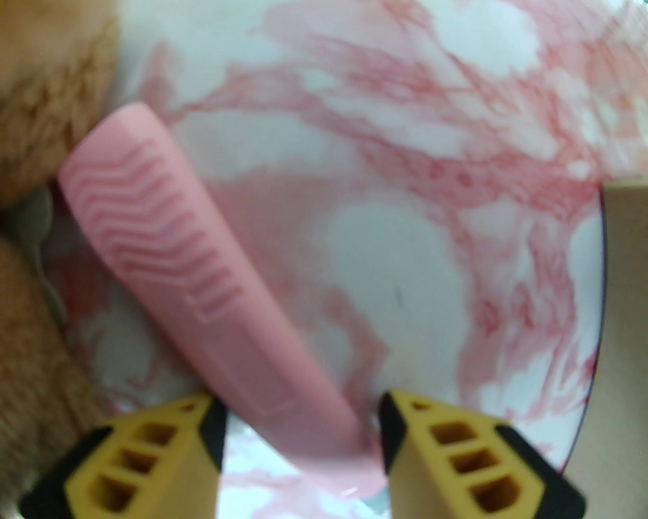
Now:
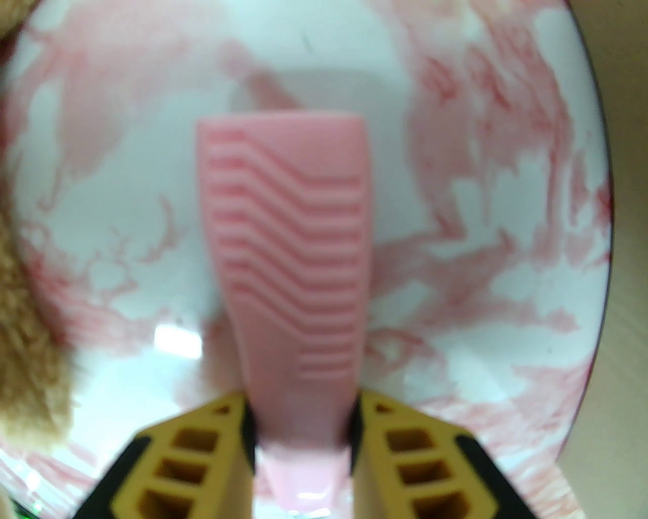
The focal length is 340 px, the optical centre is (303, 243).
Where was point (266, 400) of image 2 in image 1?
moved
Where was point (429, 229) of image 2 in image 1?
hidden
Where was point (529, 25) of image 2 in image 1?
[567, 245]
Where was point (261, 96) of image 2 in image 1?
[358, 341]
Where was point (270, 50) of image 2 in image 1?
[369, 302]
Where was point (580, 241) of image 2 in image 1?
[564, 398]
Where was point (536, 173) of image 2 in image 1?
[540, 366]
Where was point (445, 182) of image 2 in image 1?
[476, 388]
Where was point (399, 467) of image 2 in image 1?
on the gripper
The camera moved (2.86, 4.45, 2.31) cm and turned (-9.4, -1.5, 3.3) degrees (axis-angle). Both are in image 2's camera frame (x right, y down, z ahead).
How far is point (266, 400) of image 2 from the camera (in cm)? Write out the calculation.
In image 1: it moved, so can't triangulate
Depth ≈ 7.6 cm
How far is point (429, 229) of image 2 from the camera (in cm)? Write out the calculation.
In image 1: hidden, so can't triangulate
Depth ≈ 7.9 cm
